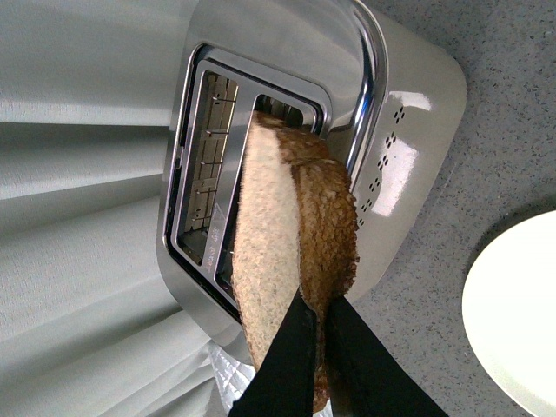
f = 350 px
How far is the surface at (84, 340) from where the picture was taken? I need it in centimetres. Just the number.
40.6
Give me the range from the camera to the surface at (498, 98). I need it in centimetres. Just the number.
27.3
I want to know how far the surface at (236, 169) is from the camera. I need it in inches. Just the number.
8.6
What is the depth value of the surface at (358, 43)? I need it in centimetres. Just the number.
15.5
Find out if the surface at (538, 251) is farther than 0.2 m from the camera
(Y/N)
Y.
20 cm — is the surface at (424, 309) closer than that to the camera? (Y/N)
N.
